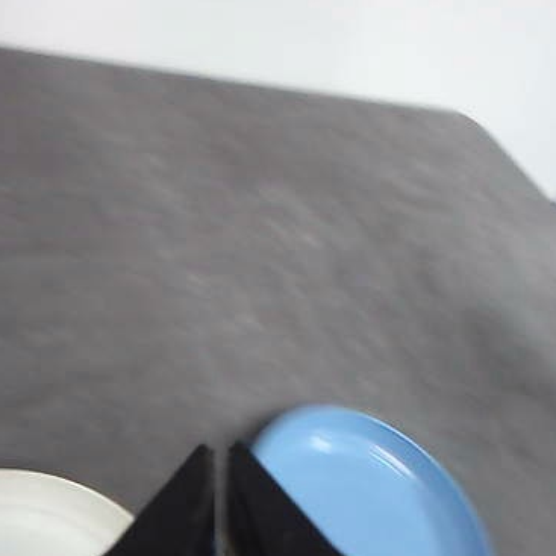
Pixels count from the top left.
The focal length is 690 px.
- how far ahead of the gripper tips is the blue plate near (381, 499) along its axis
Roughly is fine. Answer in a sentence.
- That'd be 33 centimetres.
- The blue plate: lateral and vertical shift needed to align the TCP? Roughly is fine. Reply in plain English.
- 12 centimetres right and 25 centimetres down in the end effector's frame.
